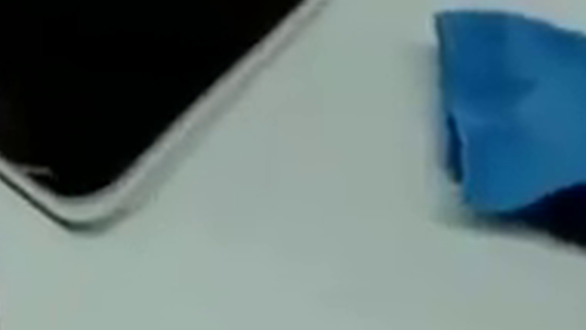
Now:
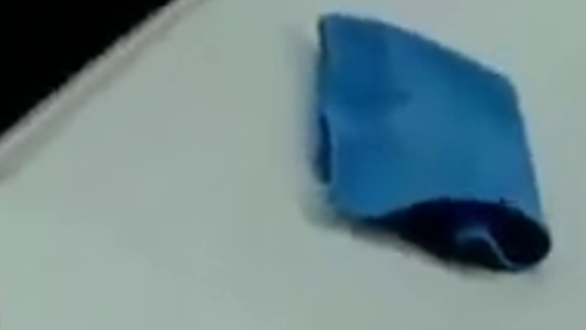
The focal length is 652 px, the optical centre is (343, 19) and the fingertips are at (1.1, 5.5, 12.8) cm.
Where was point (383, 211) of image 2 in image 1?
[519, 204]
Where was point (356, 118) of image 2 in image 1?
[483, 112]
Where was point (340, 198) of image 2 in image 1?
[474, 196]
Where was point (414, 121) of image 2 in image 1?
[543, 108]
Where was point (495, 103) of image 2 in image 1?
out of view
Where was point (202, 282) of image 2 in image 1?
[335, 295]
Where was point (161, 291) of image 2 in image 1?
[294, 309]
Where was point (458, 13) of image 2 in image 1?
out of view
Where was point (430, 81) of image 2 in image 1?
[555, 66]
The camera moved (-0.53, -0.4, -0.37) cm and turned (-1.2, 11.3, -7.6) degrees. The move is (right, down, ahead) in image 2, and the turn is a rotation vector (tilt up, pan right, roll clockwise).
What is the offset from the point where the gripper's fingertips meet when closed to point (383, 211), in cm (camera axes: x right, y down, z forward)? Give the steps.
In image 1: (519, 204)
Lens distortion: too large to triangulate
Estimated depth ≈ 21.5 cm
Right of the camera ≈ 1.4 cm
Down from the camera ≈ 6.5 cm
From the fingertips = (right, down, depth) − fingertips = (1.4, 6.5, 21.5) − (1.1, 5.5, 12.8) = (0.3, 1.0, 8.7) cm
Would the fingertips close on that exact spot? no
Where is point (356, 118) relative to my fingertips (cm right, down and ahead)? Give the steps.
In image 1: (483, 112)
Lens distortion: too large to triangulate
Estimated depth ≈ 24.2 cm
Right of the camera = (x − centre x) × depth ÷ focal length = (356 − 343) × 24.2 ÷ 652 = 0.5 cm
Down from the camera = (y − centre y) × depth ÷ focal length = (118 − 19) × 24.2 ÷ 652 = 3.7 cm
From the fingertips = (right, down, depth) − fingertips = (0.5, 3.7, 24.2) − (1.1, 5.5, 12.8) = (-0.6, -1.8, 11.4) cm
Would the fingertips close on that exact spot? no
